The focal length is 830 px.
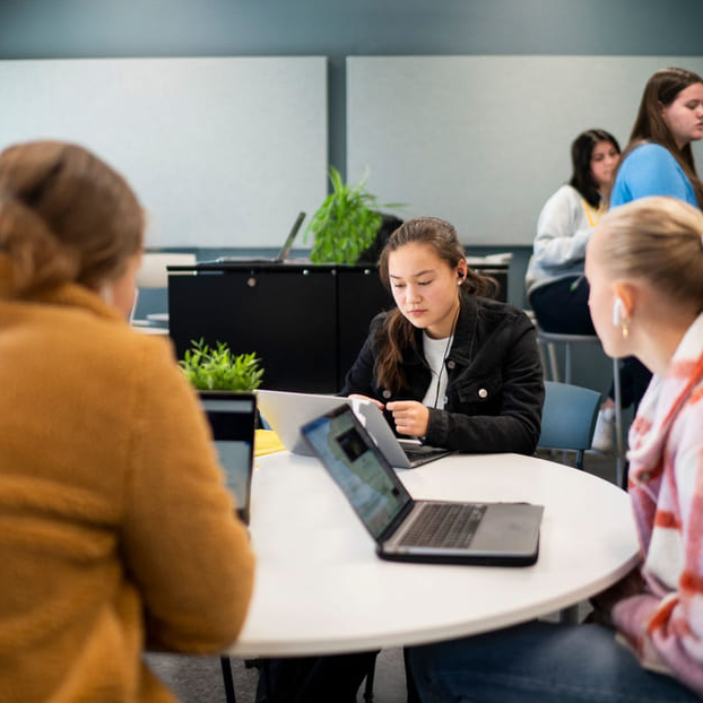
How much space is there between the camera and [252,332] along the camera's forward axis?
3655 mm

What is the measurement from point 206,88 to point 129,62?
55cm

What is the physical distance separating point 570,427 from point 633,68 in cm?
408

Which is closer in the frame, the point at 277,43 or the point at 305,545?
the point at 305,545

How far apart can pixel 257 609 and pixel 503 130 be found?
503cm

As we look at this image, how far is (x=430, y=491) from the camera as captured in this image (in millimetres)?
1528

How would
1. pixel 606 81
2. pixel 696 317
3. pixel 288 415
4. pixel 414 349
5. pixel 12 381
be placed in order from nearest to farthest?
pixel 12 381 → pixel 696 317 → pixel 288 415 → pixel 414 349 → pixel 606 81

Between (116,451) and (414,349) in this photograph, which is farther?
(414,349)

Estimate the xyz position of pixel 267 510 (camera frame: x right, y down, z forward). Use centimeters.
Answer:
(-14, 27, 142)

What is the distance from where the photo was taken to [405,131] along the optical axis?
18.4 feet

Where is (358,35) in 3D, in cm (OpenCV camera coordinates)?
(5, -214, 564)

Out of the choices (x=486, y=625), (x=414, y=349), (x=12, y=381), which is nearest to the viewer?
(x=12, y=381)

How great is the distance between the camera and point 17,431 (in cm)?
78

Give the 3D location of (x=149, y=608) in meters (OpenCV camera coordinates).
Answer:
(-0.22, 0.28, 0.89)

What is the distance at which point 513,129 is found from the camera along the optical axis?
5563 millimetres

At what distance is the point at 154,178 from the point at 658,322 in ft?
16.3

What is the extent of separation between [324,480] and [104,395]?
2.79ft

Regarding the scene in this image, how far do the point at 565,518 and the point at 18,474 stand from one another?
2.97 feet

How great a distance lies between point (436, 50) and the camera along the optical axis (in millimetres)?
5632

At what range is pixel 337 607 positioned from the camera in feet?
3.34

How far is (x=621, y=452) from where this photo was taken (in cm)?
321

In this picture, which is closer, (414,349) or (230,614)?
(230,614)

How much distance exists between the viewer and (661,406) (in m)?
1.11
